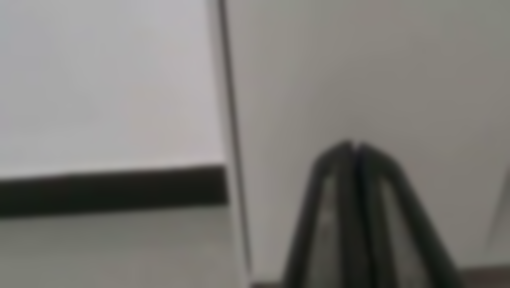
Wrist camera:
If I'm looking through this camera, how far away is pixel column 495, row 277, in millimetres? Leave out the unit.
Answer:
828
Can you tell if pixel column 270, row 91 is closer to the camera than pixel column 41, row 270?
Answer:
Yes
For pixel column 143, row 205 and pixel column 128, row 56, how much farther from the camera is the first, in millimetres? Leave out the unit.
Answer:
145
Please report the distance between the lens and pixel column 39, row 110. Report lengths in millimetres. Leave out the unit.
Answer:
904
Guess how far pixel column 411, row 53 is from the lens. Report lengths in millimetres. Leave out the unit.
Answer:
517
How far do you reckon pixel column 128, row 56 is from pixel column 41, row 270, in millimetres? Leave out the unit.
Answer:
352
